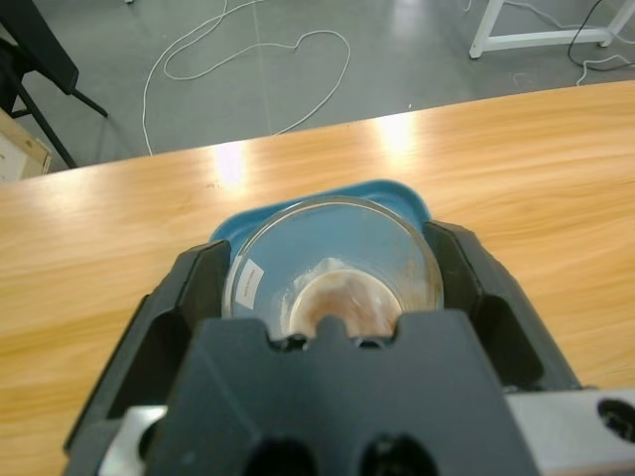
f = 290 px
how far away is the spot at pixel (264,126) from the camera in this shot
133 cm
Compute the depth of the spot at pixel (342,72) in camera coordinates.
146 cm
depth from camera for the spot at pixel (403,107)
134 cm
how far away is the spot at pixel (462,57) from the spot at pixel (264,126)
106 cm
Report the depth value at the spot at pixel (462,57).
147 cm
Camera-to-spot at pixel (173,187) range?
26 cm
